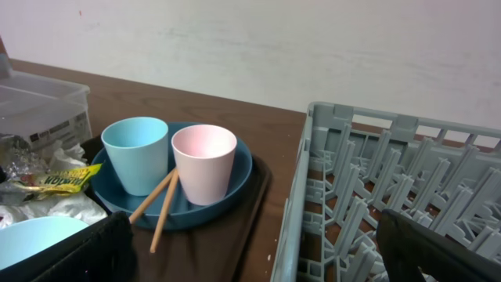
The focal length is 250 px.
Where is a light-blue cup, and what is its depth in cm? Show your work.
Location: (135, 138)
Edge pixels: (134, 117), (134, 195)
Apparent size = 195 − 117 = 78 px
Physical size ≈ 9.9 cm
Depth = focal length × physical size ÷ apparent size = 250 × 9.9 ÷ 78 = 31.7 cm
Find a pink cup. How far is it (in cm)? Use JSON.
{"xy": [204, 142], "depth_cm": 32.7}
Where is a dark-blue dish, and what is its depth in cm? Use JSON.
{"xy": [189, 215], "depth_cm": 26.6}
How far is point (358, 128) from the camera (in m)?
0.56
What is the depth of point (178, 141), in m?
0.30
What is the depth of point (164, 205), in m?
0.26
